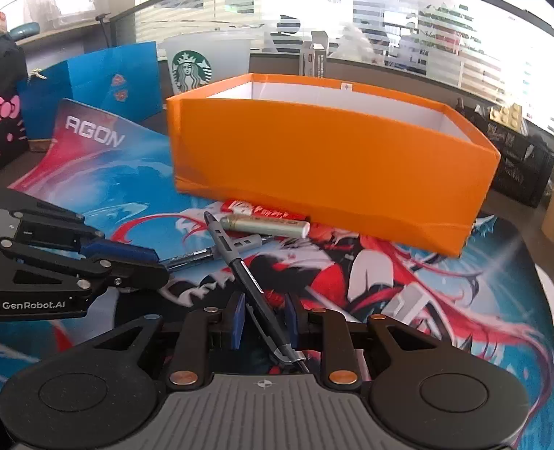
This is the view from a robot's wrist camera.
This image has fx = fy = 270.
Operator: i need the depth for the grey-grip black pen at (247, 272)
Robot: 15.6 cm
Operator: I want to know how far the open orange box at (327, 163) is from the camera.
Robot: 20.0 cm
Operator: Check whether the distance from the camera to the red-and-white tube at (261, 210) exceeds 30 cm.
Robot: Nope
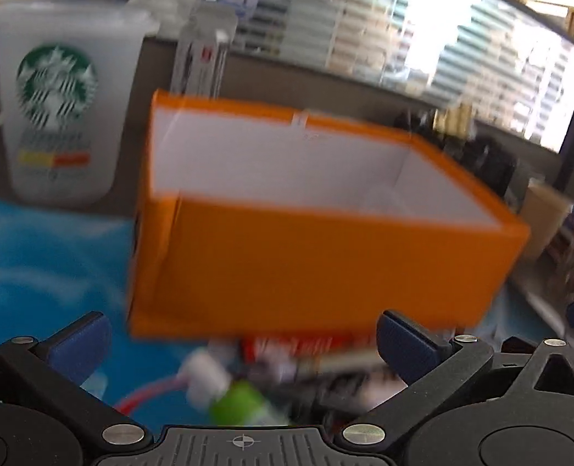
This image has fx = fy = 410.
Operator: i need the depth for the spot at (351, 222)
Robot: 22.7 cm
Operator: I want to know how far the green-capped bottle at (241, 405) is from the camera.
Robot: 18.0 cm
Operator: Check whether the distance from the camera to the red-and-white pack at (294, 344) exceeds 10 cm.
Robot: Yep
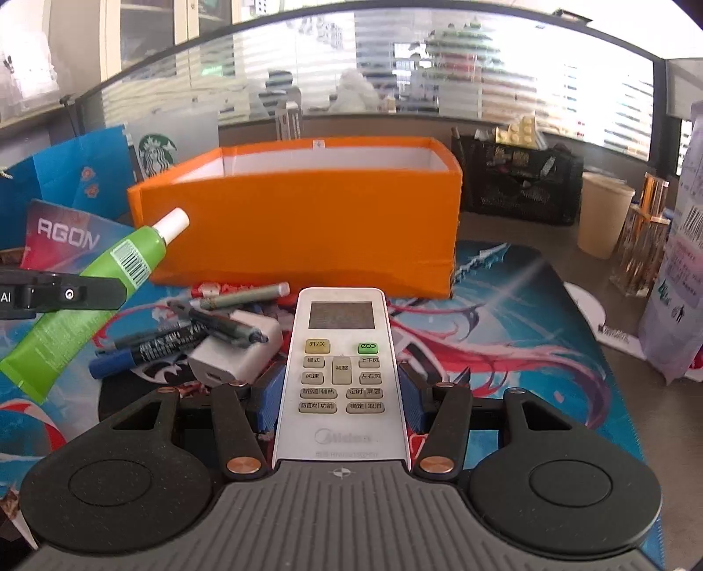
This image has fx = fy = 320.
Operator: i need the depth for the orange box at (308, 229)
Robot: 24.2 cm
Operator: I want to know how far the paper cup at (604, 215) is from the camera.
Robot: 28.6 cm
Operator: Check whether the distance from the camera to the grey pen at (246, 294) exceeds 10 cm.
Robot: Yep
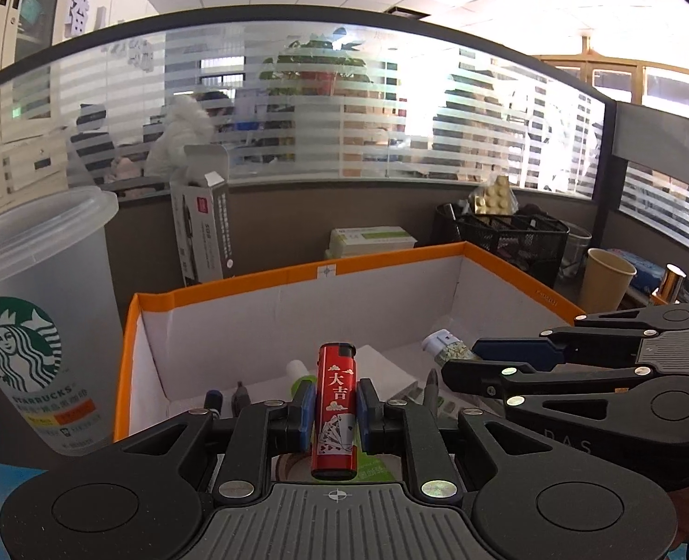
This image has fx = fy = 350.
Operator: i need the depth for the tall grey carton at (204, 234)
Robot: 33.1 cm
Operator: I want to know how far the red lighter at (336, 392) is from the camera.
Robot: 12.2 cm
Operator: Check whether the distance from the camera to the orange-rimmed white box at (385, 262) exceeds 10 cm.
Robot: Yep
